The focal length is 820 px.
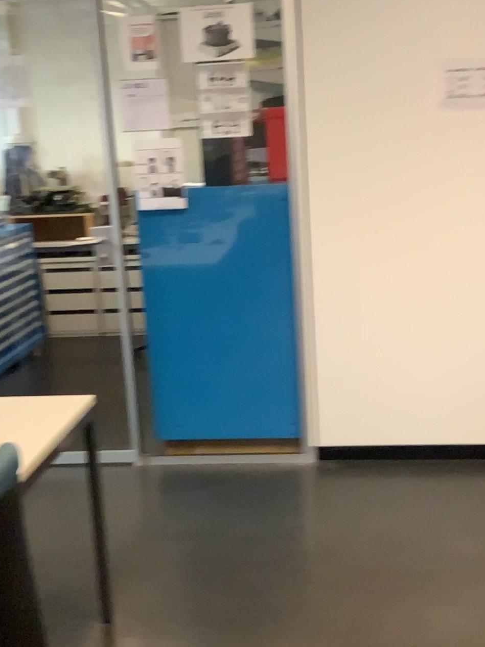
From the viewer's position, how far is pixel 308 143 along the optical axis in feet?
11.1

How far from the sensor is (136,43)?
335cm

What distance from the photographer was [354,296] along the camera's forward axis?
11.5 ft

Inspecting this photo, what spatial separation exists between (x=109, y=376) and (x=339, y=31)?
2479 millimetres

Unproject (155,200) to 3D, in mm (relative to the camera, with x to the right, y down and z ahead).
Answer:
(-377, -531, 3542)

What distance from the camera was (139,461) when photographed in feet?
12.5

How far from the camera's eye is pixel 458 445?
364 centimetres

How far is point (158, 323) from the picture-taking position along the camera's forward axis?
12.0ft

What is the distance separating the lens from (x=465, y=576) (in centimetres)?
267

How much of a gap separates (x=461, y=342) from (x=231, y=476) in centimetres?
116

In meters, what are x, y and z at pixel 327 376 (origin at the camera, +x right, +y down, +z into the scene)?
(0.37, 0.23, 3.60)

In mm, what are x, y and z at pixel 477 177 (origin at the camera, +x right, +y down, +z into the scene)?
(964, -600, 3324)

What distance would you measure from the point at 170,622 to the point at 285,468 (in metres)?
1.21

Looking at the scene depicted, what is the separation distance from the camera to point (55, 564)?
9.60 ft

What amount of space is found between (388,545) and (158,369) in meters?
1.34

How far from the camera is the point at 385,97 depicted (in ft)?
10.8

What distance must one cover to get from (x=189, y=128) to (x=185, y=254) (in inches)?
21.3

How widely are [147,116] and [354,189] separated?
3.02 feet
